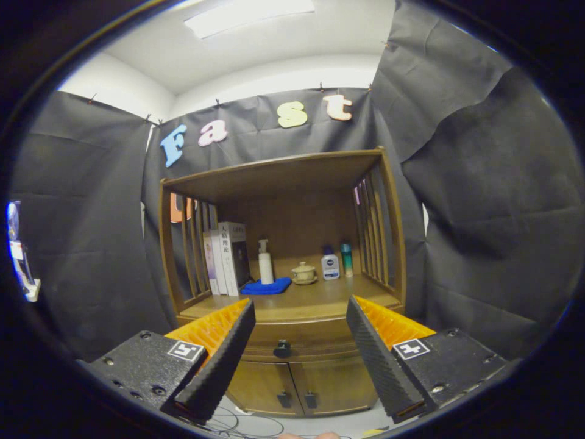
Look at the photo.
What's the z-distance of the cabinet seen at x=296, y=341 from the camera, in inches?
13.0in
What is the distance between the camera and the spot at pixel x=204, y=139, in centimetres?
120.2cm
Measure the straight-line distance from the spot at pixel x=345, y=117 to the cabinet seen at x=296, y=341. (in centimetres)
147.9cm
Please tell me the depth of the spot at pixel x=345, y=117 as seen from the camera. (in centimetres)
119.9cm
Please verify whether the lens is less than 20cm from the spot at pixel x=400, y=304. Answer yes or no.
No
